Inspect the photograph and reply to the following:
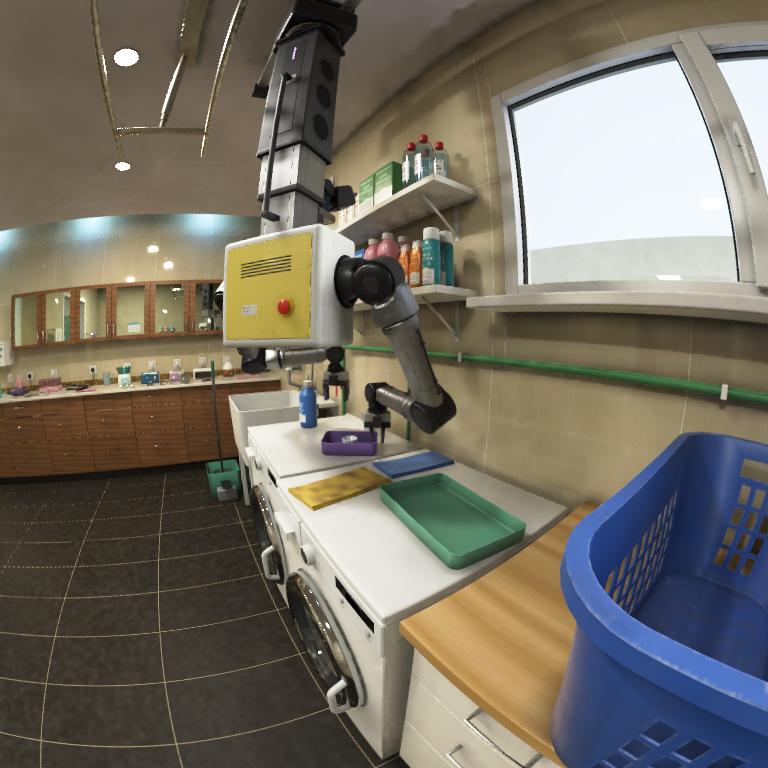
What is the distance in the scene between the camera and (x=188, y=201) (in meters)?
2.366

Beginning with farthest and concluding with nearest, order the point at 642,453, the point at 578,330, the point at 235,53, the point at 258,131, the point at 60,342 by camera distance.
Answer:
1. the point at 60,342
2. the point at 258,131
3. the point at 235,53
4. the point at 578,330
5. the point at 642,453

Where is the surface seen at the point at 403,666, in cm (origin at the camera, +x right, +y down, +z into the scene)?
(3.8, 55.0, 48.0)

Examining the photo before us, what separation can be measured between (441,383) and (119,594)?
77.06 inches

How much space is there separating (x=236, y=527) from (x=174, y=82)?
2502 millimetres

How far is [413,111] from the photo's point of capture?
1.170 meters

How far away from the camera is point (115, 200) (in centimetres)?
192.5

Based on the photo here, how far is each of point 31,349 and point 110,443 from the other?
1465 millimetres

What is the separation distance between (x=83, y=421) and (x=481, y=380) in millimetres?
3236

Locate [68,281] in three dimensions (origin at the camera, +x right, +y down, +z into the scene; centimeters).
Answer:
(-321.2, -104.3, 216.6)

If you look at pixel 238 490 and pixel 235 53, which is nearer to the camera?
pixel 235 53

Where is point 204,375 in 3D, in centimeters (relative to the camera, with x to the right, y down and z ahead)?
(-183.2, -8.7, 304.6)

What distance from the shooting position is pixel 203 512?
2091 millimetres

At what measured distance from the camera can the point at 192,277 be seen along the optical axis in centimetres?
293.9

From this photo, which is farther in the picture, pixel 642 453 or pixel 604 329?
pixel 604 329

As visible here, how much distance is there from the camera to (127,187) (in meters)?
1.784

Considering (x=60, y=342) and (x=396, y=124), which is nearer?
(x=396, y=124)

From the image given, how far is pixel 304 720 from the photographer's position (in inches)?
27.79

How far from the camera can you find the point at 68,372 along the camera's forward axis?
90.58 inches

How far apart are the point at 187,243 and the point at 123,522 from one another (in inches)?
107.07

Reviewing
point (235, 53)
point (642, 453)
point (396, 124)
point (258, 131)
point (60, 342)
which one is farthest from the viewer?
point (60, 342)

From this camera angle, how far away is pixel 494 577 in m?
0.497

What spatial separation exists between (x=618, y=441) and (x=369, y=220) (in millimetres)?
1202
